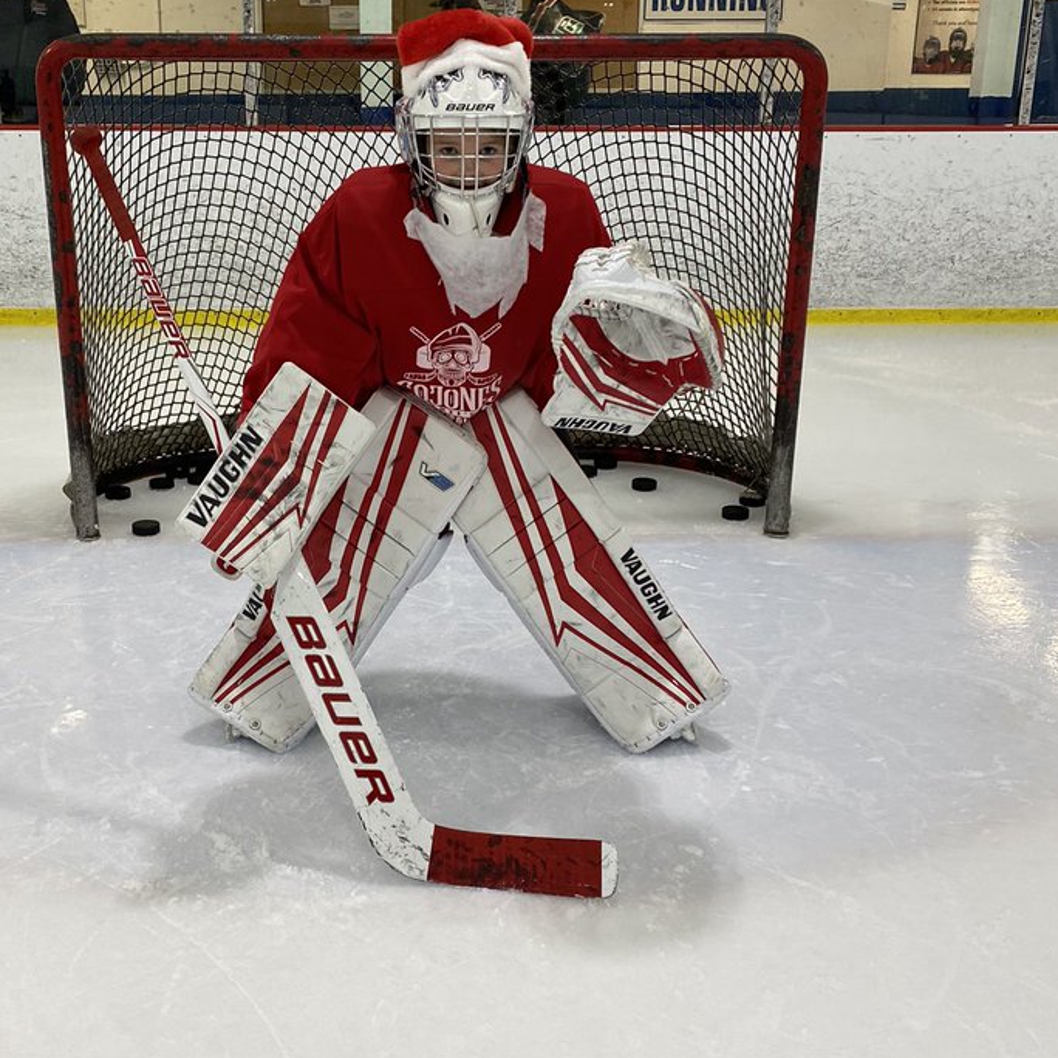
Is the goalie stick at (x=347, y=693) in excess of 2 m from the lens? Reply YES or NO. YES.
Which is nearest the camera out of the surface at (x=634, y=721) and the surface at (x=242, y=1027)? surface at (x=242, y=1027)
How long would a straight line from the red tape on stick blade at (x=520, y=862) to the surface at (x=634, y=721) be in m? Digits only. 0.50
